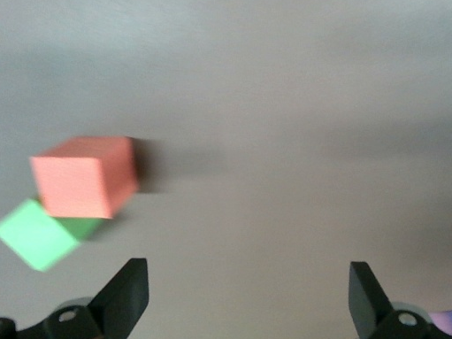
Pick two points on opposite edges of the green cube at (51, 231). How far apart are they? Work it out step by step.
Real span ~ 6.4 cm
Opposite edges: (27, 200), (69, 253)
Apparent span = sqrt((69 - 27)**2 + (253 - 200)**2) = 68 px
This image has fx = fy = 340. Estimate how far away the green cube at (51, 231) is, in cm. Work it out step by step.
Distance from the camera = focal length * real span / apparent span = 340 * 6.4 / 68 = 32.0 cm
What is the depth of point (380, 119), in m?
0.33
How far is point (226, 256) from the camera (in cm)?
39.5
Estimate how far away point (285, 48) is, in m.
0.32
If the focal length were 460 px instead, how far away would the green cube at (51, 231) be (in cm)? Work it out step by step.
Distance from the camera = focal length * real span / apparent span = 460 * 6.4 / 68 = 43.3 cm
